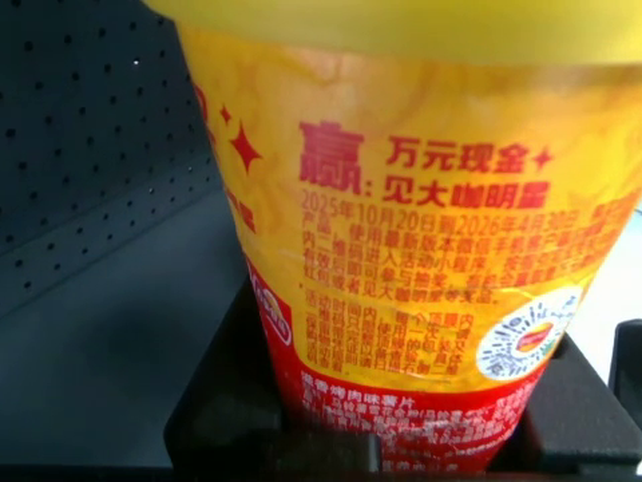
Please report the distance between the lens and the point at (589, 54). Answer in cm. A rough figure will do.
3 centimeters

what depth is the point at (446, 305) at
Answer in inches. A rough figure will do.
2 inches

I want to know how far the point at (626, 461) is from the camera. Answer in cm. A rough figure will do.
6 centimeters

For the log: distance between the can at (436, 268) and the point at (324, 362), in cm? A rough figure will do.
2 centimeters

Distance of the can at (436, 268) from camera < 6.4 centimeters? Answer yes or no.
Yes

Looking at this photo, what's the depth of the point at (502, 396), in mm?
61 millimeters

